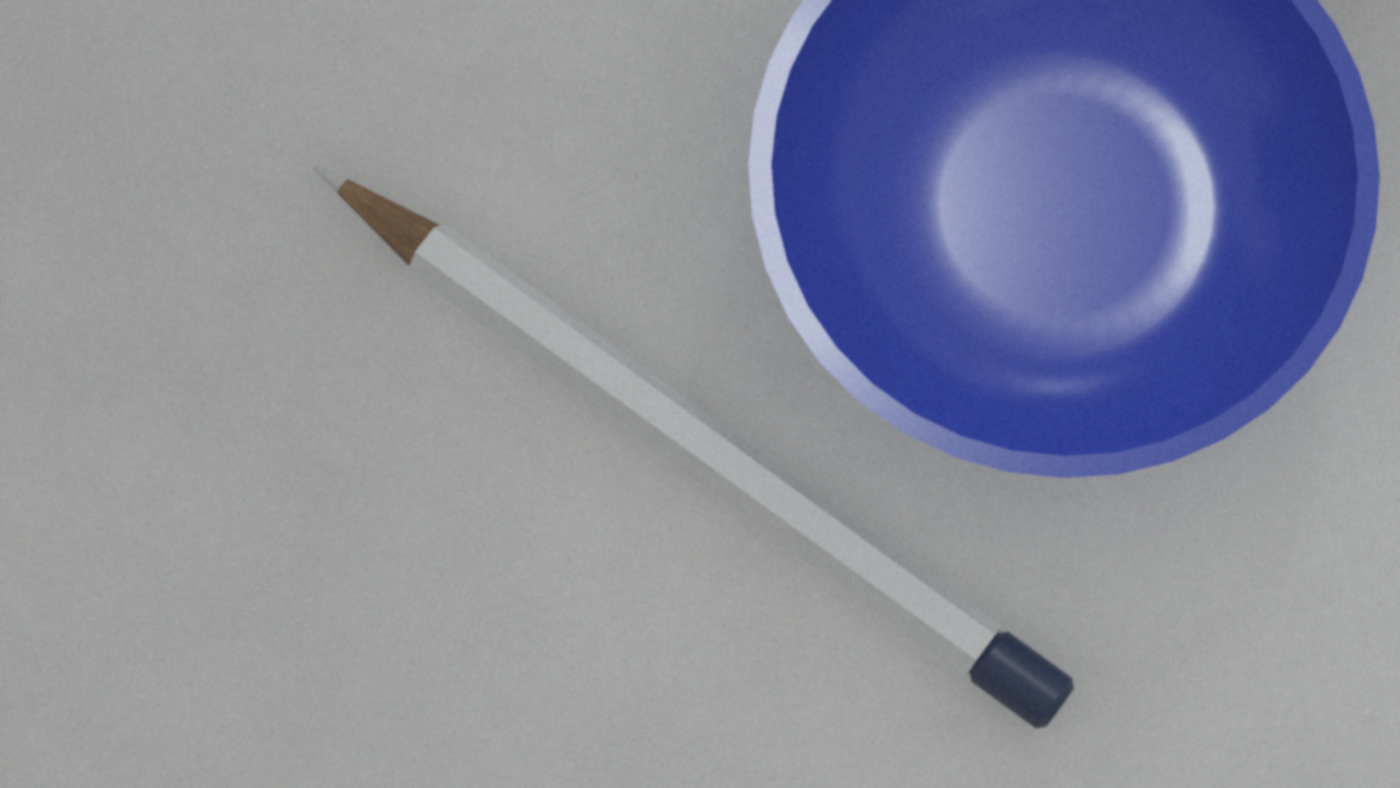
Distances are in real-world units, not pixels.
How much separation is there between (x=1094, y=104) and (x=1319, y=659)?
0.273ft

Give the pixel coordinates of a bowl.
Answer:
(1065, 216)

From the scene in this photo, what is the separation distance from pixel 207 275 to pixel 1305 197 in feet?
0.50

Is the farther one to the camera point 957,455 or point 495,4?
point 495,4

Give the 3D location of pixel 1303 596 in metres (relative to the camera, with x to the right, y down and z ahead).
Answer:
(0.082, 0.028, 0.596)

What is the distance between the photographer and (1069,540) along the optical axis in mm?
598

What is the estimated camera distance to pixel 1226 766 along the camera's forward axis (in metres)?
0.59

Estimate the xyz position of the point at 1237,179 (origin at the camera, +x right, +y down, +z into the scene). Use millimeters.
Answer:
(75, -30, 604)

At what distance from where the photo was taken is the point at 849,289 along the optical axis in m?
0.60

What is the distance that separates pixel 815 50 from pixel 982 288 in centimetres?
4.0

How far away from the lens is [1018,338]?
600 millimetres

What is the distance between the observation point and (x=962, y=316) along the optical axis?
60.1cm

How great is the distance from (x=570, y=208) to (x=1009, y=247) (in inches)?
2.42

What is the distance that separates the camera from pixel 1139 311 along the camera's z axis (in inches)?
23.66

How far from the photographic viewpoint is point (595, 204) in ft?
2.00

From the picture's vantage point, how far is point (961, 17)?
608mm
